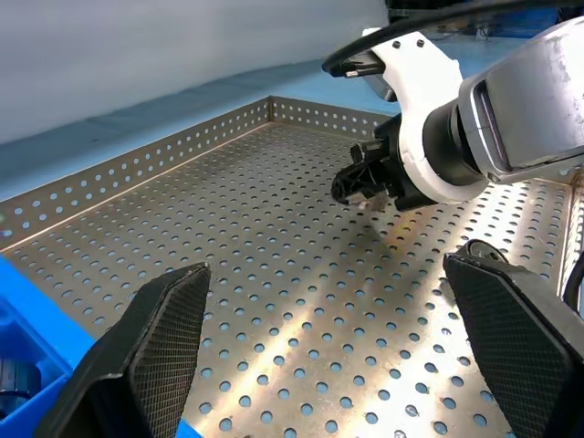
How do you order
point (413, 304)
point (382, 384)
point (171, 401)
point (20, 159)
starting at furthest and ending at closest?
1. point (20, 159)
2. point (413, 304)
3. point (382, 384)
4. point (171, 401)

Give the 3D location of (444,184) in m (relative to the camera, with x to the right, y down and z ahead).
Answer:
(0.096, -0.022, 0.224)

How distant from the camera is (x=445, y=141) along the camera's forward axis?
0.204 meters

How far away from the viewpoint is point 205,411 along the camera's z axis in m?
0.187

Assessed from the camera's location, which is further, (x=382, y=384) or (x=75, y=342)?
(x=382, y=384)

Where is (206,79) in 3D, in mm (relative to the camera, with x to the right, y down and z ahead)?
(-159, -263, 667)

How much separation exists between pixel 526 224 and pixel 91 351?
0.351 m

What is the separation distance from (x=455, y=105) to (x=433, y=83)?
0.037 m

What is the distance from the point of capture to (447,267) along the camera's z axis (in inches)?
4.14

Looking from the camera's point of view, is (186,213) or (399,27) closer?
(399,27)

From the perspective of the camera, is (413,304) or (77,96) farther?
(77,96)

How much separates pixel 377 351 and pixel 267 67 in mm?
699

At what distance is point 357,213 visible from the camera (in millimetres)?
331

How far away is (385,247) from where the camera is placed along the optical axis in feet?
0.954

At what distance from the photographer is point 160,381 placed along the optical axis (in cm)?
6.9

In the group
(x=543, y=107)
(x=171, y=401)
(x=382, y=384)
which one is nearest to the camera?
(x=171, y=401)

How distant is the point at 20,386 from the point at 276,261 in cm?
16.9

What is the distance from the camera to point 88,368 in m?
0.061

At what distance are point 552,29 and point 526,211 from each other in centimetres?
22.7

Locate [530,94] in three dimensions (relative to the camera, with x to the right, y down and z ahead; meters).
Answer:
(0.103, -0.054, 0.152)

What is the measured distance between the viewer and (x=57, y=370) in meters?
0.171

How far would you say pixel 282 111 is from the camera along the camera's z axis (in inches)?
20.16
